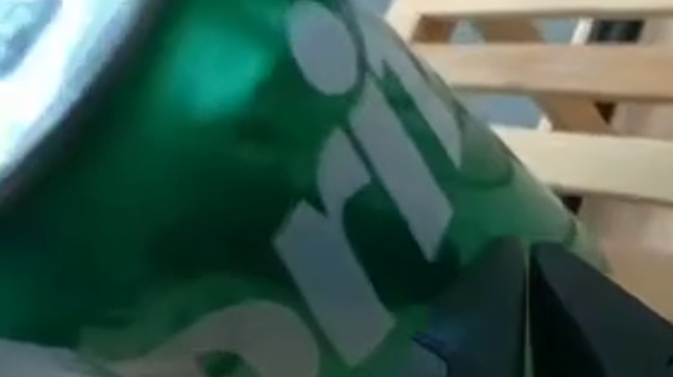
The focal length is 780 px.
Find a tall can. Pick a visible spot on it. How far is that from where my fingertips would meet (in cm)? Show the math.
Where the fingertips would meet: pixel (526, 273), depth ≈ 11.0 cm
Tall can: pixel (198, 190), depth ≈ 8.0 cm
Ahead = object depth − fingertip depth = 8.0 − 11.0 = -3.0 cm
Right of the fingertips ≈ -3.6 cm
Down from the fingertips ≈ -1.3 cm
Total distance = √(ahead² + right² + down²) = √((-3.0)² + (-3.6)² + (-1.3)²) = 4.9 cm
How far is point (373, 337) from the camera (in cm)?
10.1
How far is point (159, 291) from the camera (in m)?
0.083
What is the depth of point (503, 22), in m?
0.241
